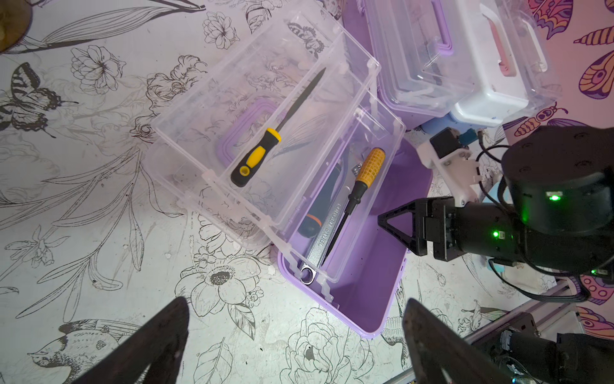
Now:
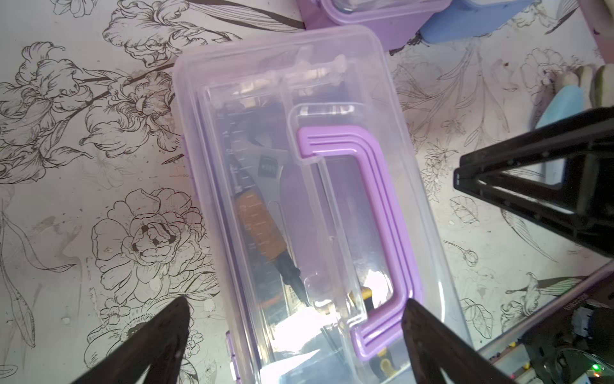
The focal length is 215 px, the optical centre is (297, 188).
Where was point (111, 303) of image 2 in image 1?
[203, 251]
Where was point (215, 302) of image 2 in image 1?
[275, 268]
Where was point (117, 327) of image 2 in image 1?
[204, 270]
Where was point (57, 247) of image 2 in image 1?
[173, 198]
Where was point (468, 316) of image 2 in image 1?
hidden
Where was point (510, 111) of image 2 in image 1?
hidden
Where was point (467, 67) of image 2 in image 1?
hidden
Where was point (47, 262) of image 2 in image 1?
[163, 207]
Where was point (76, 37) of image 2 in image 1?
[217, 61]
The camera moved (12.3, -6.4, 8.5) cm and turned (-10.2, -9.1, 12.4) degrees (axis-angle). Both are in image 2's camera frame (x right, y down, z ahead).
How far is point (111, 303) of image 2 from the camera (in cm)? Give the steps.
Same point in image 1: (203, 251)
Lens distortion: small, but non-square pixels can throw off triangulation
Depth ≈ 21.2 cm
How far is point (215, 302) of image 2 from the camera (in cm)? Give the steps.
Same point in image 1: (275, 268)
Lens distortion: small, but non-square pixels can throw off triangulation
Depth ≈ 22.8 cm
